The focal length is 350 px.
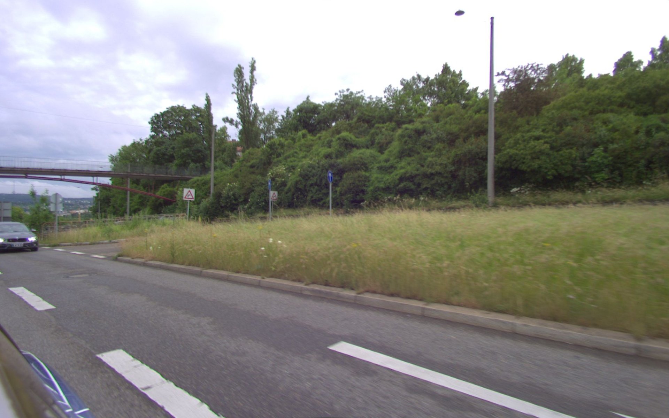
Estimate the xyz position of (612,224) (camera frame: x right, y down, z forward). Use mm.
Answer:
(5234, 303, 6422)

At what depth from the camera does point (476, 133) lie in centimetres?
2593

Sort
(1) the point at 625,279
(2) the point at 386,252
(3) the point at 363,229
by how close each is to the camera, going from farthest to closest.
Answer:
(3) the point at 363,229 > (2) the point at 386,252 > (1) the point at 625,279

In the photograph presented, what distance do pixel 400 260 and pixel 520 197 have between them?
16.5m

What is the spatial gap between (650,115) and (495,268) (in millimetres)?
20511

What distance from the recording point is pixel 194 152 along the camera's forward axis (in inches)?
2430

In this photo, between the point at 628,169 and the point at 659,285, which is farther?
the point at 628,169

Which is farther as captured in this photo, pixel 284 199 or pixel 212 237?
pixel 284 199

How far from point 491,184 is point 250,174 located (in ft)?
97.5

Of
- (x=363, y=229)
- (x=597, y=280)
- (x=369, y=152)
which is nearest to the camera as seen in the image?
(x=597, y=280)

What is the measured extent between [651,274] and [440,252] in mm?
2908

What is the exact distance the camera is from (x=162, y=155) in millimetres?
65664

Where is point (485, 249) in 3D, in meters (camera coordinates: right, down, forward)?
(2.41, 0.62, 5.35)

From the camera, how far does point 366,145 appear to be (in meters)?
35.8

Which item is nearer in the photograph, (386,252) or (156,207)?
(386,252)

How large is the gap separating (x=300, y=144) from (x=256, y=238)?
3923 centimetres

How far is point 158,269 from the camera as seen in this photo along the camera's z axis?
33.6 feet

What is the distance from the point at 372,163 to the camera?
2955 cm

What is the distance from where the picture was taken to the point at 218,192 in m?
40.3

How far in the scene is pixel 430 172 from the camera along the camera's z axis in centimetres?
2430

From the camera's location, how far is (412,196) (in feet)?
85.3

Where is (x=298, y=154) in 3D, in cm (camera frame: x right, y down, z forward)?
(-349, -594, 3969)

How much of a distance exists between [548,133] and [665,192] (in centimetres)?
638
